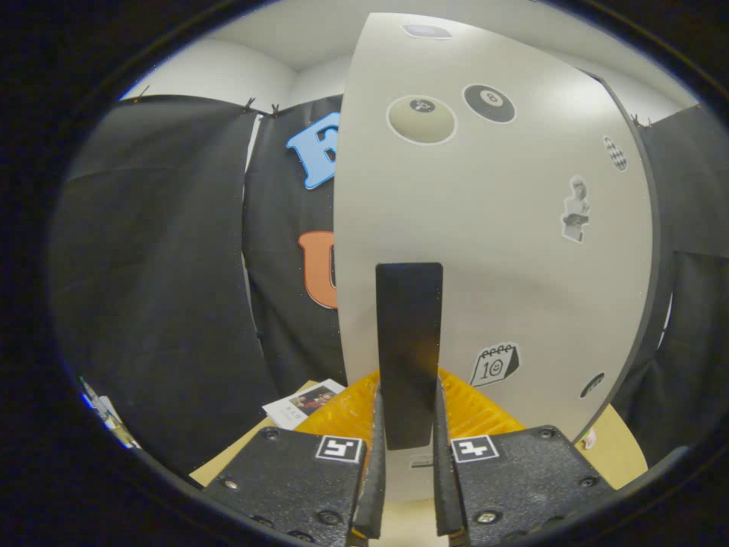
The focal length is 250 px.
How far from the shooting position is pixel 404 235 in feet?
0.432

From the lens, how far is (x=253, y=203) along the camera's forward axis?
0.943m

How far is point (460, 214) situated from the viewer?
13.0cm

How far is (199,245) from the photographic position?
800 mm

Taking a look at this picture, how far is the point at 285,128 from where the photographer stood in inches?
34.88

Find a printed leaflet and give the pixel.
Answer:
(304, 402)

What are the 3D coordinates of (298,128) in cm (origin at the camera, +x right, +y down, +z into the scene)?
(-31.2, -70.3, 86.1)

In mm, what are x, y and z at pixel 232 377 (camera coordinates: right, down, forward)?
(-586, 491, 868)

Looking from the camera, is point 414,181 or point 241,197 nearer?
point 414,181

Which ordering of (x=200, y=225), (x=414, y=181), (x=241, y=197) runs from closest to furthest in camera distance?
(x=414, y=181) → (x=200, y=225) → (x=241, y=197)

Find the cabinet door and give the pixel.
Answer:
[520,251]

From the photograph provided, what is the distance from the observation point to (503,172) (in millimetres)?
124

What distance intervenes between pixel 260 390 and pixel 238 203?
3.064ft

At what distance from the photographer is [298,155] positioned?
86.5 cm

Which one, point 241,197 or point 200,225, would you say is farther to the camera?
point 241,197

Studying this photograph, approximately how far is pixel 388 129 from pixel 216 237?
0.958 m

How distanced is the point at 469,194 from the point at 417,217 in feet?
0.117

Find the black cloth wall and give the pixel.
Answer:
(154, 281)

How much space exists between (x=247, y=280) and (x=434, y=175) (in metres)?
1.024

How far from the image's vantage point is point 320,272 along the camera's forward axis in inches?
33.26

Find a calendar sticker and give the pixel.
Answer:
[496,365]
